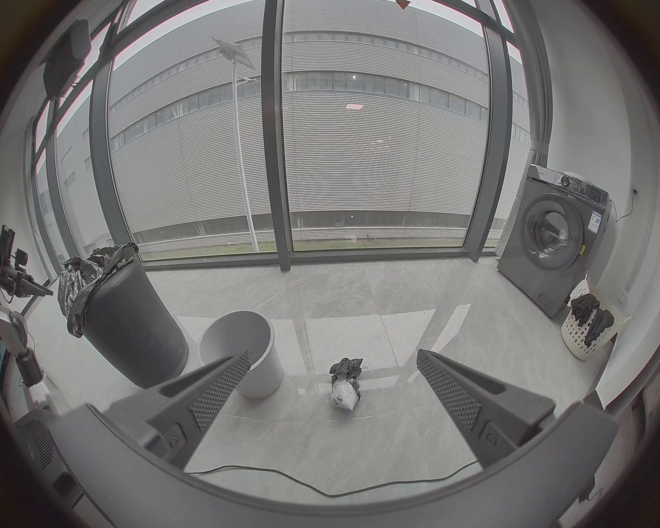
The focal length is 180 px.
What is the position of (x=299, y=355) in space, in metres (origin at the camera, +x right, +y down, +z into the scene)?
(-0.121, 0.351, 0.647)

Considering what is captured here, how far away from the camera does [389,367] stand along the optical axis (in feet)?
1.943

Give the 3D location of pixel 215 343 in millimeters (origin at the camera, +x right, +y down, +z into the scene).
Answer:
(-362, 244, 472)

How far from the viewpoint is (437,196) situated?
109.8 cm

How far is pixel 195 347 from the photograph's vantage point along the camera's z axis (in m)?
0.633

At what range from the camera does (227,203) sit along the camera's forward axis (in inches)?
40.12

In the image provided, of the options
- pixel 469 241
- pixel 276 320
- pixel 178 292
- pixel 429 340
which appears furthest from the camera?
pixel 469 241

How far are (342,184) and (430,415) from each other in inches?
46.35

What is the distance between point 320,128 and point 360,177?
37.3 centimetres

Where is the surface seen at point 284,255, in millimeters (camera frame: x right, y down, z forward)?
(-292, -61, 1091)

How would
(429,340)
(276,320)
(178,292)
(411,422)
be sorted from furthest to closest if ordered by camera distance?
(178,292), (276,320), (429,340), (411,422)

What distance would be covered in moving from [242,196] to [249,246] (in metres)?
0.354

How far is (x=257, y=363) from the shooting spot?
0.380 metres

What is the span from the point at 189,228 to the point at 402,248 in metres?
1.589

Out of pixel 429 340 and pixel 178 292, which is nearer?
pixel 429 340

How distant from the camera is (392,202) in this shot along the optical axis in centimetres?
110.8

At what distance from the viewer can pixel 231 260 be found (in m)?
1.171

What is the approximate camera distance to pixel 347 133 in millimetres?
864

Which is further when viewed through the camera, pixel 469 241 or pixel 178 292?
pixel 469 241

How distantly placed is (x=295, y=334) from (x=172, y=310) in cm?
76.5

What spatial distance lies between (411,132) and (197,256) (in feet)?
5.721

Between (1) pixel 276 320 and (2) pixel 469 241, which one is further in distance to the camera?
(2) pixel 469 241

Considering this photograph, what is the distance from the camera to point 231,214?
3.487ft
